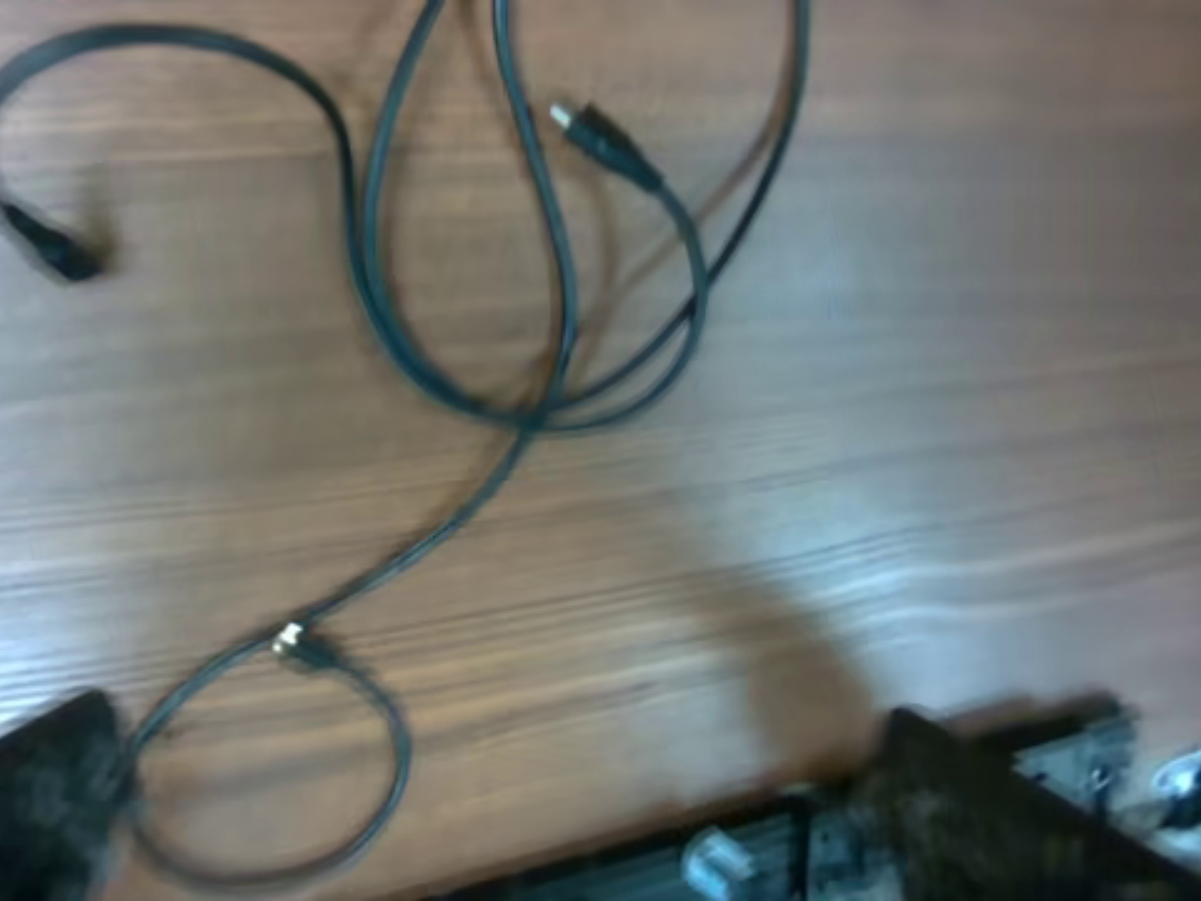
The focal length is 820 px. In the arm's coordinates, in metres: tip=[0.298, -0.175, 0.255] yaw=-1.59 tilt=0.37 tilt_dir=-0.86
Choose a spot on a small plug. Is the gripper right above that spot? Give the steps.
Small plug: pixel (594, 133)
Going straight down, the gripper lands at: (334, 405)
Error right in the picture ≈ 0.103 m
Error up in the picture ≈ 0.109 m
Picture right, in the arm's axes = (cos(yaw), sin(yaw)) = (cos(-1.59), sin(-1.59)) = (-0.019, -1.000)
Picture up, in the arm's axes = (-sin(yaw), cos(yaw)) = (1.000, -0.019)
Move = error right × picture right + error up × picture up = 0.103 × (-0.019, -1.000) + 0.109 × (1.000, -0.019) = (0.107, -0.105) m
New position = tip + move = (0.298, -0.175) + (0.107, -0.105) = (0.405, -0.280) m
Length of the move = √(0.107² + (-0.105)²) = 0.150 m
Lined up (within 0.02 m)? 0.150 ≥ 0.02, so no
